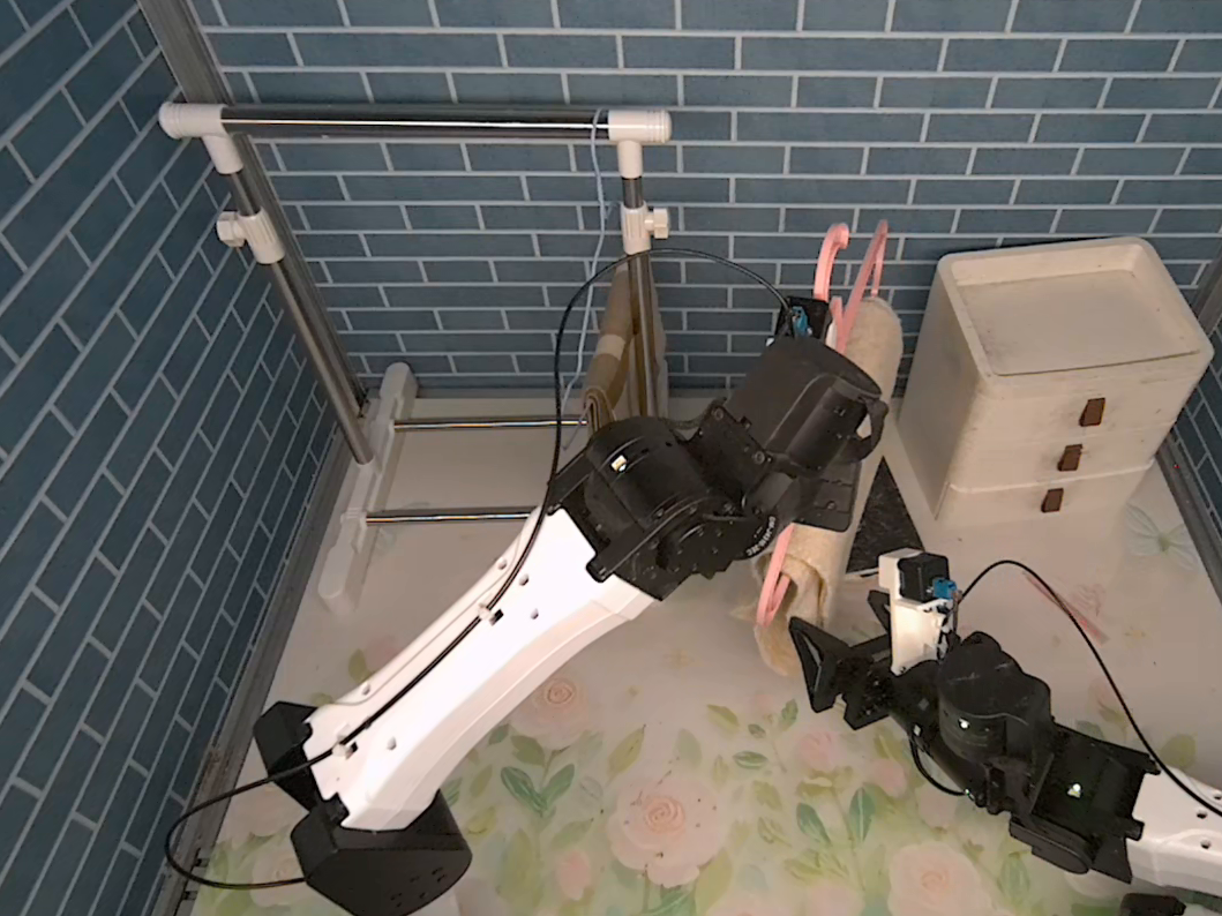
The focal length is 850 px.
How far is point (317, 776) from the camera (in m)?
0.414
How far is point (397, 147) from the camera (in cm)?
97.5
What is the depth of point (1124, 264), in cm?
103.3
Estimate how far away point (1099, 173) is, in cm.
100.6
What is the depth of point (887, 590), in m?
0.652
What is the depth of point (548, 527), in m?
0.421
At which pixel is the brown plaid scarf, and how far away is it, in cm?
(634, 345), 93.9 cm
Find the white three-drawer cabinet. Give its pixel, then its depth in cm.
(1044, 382), 90.9 cm
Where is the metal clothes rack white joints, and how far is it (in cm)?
(374, 437), 112.9 cm
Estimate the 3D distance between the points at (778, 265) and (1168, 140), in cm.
47.2
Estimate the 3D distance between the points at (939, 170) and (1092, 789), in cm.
71.1
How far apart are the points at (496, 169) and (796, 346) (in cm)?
70.2
